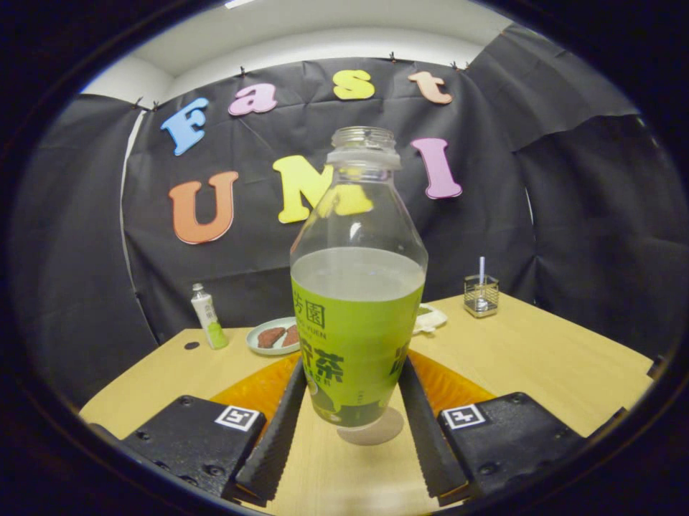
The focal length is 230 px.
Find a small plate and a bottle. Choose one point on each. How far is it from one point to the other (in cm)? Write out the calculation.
Small plate: pixel (282, 323), depth: about 62.7 cm
Bottle: pixel (359, 255), depth: about 8.4 cm
Offset across the image: about 29.5 cm
Depth offset = 62.7 - 8.4 = 54.3 cm
Distance = sqrt(offset across the image^2 + depth offset^2) = sqrt(29.5^2 + 54.3^2) = 61.8 cm
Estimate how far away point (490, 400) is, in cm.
6.7
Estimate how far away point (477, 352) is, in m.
0.361
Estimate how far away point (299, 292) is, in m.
0.093
